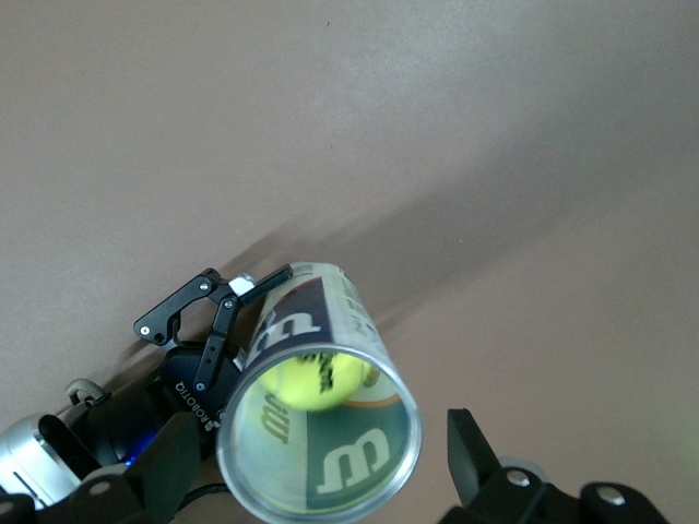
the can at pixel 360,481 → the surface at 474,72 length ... 31.1 centimeters
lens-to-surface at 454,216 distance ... 36.0 centimeters
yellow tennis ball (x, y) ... 317,380
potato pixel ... not visible
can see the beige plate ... no
